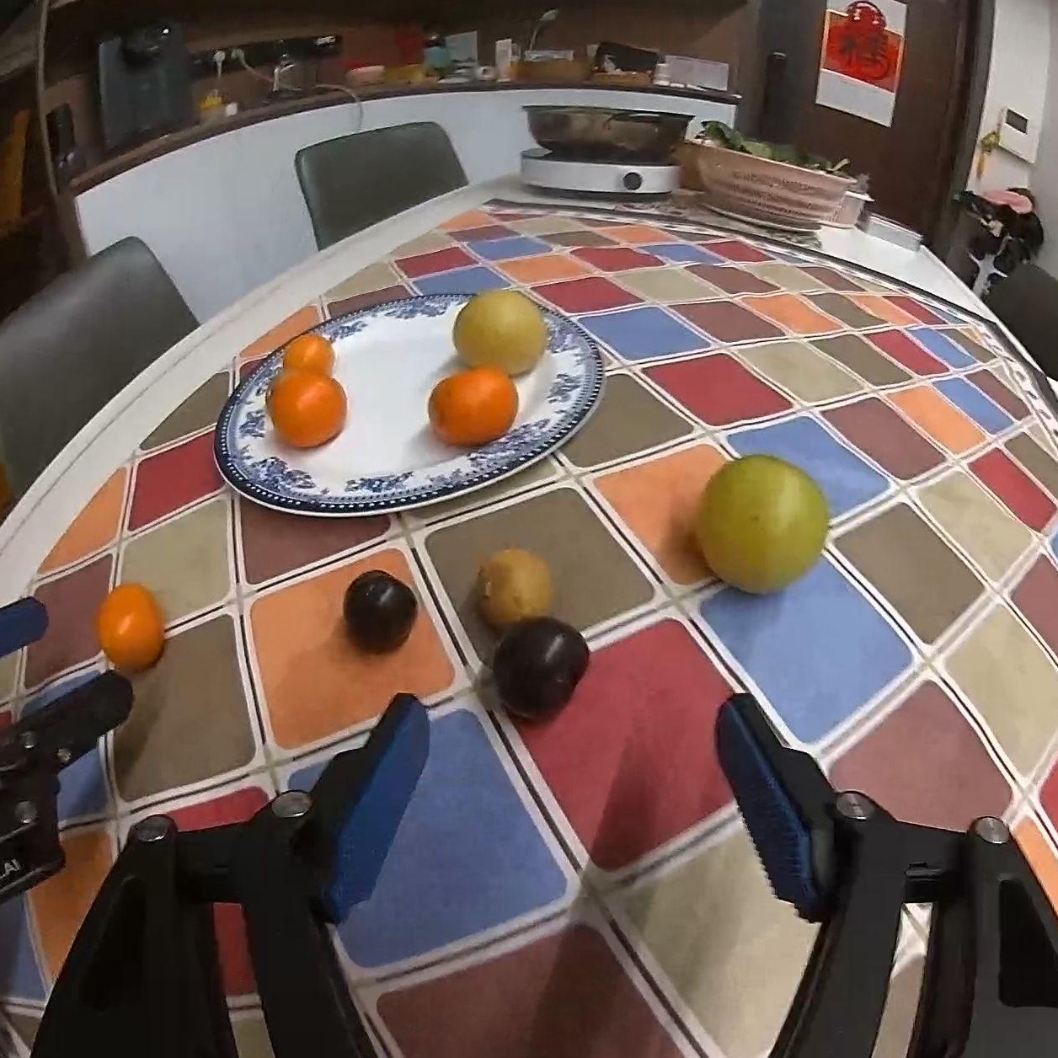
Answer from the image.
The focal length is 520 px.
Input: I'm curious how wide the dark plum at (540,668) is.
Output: 2.6 cm
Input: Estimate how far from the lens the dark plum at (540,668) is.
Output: 14.4 cm
